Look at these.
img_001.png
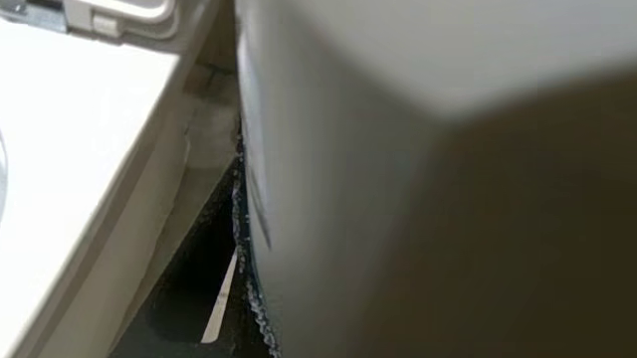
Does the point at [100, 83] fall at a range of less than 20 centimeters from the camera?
no

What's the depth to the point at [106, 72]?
50.5 centimeters

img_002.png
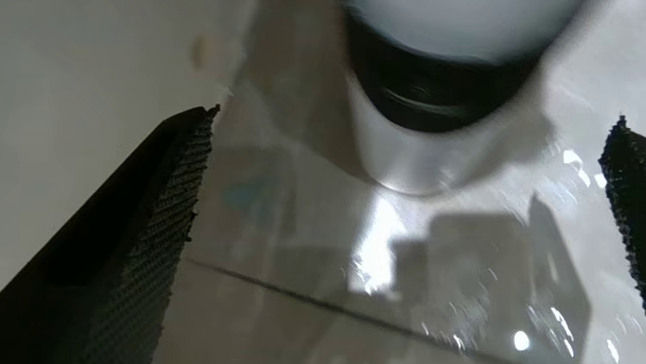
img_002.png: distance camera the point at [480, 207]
27.8 centimeters

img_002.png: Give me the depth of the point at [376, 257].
27.7 centimeters

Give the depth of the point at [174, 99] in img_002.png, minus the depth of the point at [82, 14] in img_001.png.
-19.7 centimeters

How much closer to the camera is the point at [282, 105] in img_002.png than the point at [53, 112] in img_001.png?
17.9 centimeters

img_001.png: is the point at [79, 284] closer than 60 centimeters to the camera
yes

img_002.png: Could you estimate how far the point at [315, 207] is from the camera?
28.8 centimeters

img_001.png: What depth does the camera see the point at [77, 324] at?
50.3 centimeters

